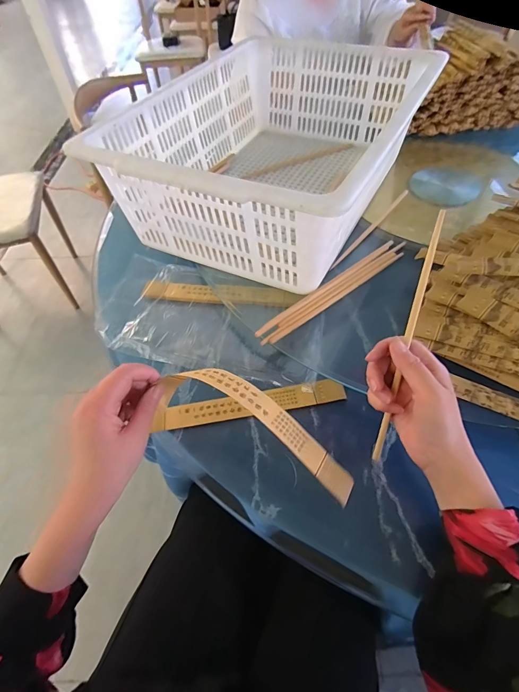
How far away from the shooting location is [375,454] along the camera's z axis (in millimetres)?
389

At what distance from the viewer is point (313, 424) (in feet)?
1.41

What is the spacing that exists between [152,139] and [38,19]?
5.043 feet

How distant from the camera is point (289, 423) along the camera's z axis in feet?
1.10

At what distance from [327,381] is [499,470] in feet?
0.67

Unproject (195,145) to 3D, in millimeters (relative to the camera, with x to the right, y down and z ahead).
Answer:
(-112, -351, 630)

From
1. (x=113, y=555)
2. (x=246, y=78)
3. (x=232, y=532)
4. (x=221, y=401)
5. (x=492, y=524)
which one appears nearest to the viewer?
(x=492, y=524)

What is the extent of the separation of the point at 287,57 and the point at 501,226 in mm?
505

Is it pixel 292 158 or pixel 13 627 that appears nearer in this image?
pixel 13 627

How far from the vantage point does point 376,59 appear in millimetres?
602

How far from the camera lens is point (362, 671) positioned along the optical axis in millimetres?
495

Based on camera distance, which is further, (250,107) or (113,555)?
(113,555)

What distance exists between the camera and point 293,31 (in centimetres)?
90.9

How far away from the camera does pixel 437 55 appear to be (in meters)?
0.55

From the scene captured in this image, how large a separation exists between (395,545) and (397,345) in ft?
0.64

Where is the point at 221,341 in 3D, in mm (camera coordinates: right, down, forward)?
(-53, -6, 504)

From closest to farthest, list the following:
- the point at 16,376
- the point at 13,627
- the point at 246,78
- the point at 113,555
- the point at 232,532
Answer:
the point at 13,627
the point at 232,532
the point at 246,78
the point at 113,555
the point at 16,376

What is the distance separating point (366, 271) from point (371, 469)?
0.873 ft

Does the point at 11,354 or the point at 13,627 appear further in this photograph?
the point at 11,354

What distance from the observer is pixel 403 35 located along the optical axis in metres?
0.79

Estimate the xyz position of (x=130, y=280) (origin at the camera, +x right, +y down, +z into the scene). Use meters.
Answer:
(-0.209, -0.105, 0.583)

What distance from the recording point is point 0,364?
1.44m

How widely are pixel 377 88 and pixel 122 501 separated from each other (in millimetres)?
1185
